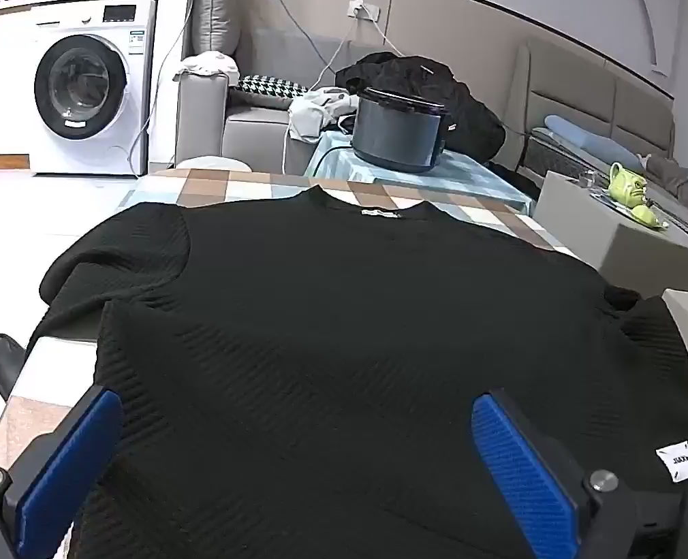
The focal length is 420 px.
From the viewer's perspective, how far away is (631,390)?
426 millimetres

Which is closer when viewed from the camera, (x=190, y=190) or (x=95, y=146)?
(x=190, y=190)

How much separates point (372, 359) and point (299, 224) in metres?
0.314

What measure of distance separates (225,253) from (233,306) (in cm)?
12.1

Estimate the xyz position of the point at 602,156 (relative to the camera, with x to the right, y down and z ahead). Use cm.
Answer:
(174.1, -78.4, 233.6)

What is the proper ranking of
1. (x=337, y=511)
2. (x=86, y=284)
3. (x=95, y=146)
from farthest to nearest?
1. (x=95, y=146)
2. (x=86, y=284)
3. (x=337, y=511)

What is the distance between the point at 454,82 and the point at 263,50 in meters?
1.153

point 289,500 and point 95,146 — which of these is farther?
point 95,146

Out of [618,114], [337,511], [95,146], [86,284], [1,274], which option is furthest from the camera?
[618,114]

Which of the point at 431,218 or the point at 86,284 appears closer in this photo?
the point at 86,284

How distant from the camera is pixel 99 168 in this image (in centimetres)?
197.9

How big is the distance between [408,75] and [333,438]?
1.995 meters

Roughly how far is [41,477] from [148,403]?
0.779 ft

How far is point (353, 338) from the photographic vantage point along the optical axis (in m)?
0.422

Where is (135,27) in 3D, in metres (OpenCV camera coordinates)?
(-1.016, -1.281, 1.659)

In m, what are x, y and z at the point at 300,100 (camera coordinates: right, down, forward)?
(-0.183, -0.814, 1.794)

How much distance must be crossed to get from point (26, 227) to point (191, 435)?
1718mm

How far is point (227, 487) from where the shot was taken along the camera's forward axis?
24.2 centimetres

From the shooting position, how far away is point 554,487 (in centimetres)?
7.3

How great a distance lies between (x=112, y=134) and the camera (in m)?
1.904

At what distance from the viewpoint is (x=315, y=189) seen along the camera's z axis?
2.427 ft

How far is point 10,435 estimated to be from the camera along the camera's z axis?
0.715 ft

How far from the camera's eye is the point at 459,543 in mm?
232
